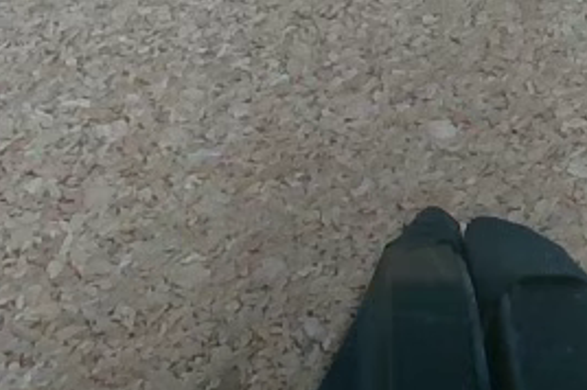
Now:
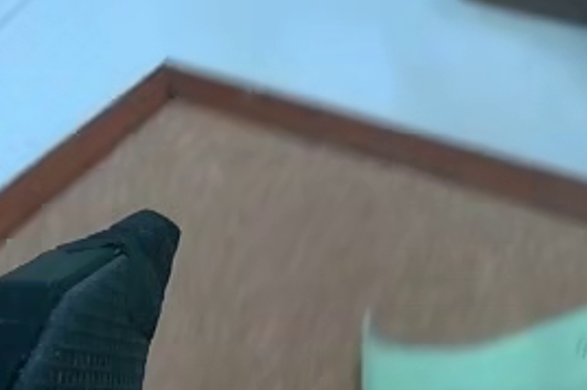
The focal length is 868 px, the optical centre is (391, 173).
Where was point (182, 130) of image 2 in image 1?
out of view
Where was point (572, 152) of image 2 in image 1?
out of view
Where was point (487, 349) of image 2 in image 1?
out of view
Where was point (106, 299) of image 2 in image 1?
on the gripper
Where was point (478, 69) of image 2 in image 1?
out of view
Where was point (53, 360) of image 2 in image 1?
on the gripper
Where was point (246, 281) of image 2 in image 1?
out of view
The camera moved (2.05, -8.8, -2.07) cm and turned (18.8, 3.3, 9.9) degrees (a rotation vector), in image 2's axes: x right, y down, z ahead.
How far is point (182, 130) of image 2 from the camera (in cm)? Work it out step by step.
Same point in image 1: out of view, so can't triangulate
Depth: about 29.7 cm
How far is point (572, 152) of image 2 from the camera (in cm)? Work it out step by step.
Same point in image 1: out of view, so can't triangulate
Depth: about 29.7 cm
